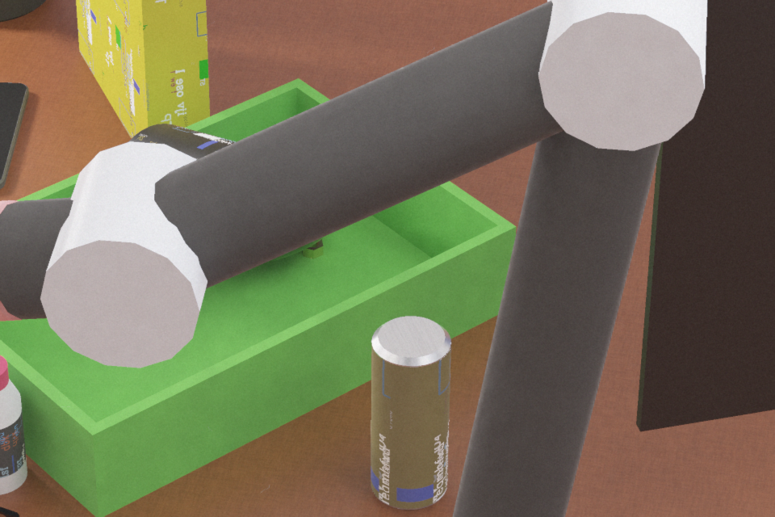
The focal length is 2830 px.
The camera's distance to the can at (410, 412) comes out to 1.89 meters.
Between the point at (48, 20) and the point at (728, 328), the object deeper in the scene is the point at (48, 20).
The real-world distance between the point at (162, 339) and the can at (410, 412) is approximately 0.45 meters.
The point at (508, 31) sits 1.45 meters from the camera.
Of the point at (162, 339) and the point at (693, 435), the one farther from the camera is the point at (693, 435).
